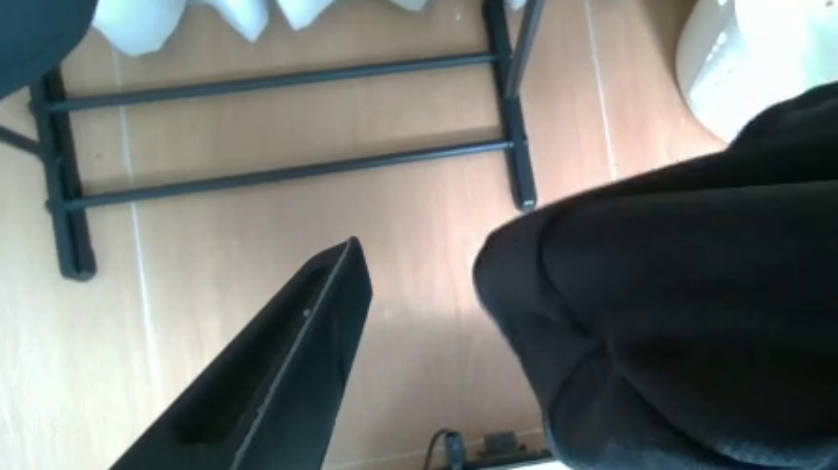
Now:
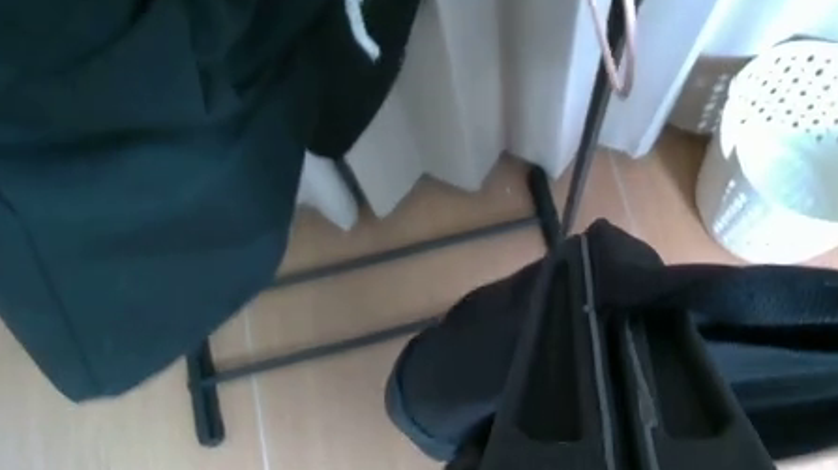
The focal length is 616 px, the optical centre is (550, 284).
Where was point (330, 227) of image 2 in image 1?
[232, 33]
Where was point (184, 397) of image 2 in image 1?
[43, 218]
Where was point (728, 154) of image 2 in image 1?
[724, 0]
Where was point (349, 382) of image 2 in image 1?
[251, 223]
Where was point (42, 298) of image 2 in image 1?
out of view
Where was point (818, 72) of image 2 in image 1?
out of view
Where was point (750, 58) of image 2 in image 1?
out of view
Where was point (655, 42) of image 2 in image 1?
out of view
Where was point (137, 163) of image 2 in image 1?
out of view
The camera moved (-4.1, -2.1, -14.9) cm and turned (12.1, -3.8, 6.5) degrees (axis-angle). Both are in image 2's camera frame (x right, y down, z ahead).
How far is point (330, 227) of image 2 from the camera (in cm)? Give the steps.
Match in image 1: (232, 33)
Lens distortion: small
Corrected for the turn = (232, 33) rotated by (-12.1, 3.8, -6.5) degrees = (280, 211)
Shift in x = 280 - 330 = -50 px
Pixels from centre = 280 - 550 = -270 px
Depth = (focal length * move right - pixels from centre * move ahead) / shift = (616 * (-4.1) - (-270) * (-14.9)) / (-50) = (-2525.6 - 4023) / (-50) = -6548.6 / (-50) = 131.0 cm
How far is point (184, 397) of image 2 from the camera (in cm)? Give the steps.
Match in image 1: (43, 218)
Lens distortion: small
Corrected for the turn = (43, 218) rotated by (-12.1, 3.8, -6.5) degrees = (107, 402)
Shift in x = 107 - 184 = -77 px
Pixels from centre = 107 - 550 = -443 px
Depth = (focal length * move right - pixels from centre * move ahead) / shift = (616 * (-4.1) - (-443) * (-14.9)) / (-77) = (-2525.6 - 6600.7) / (-77) = -9126.3 / (-77) = 118.5 cm
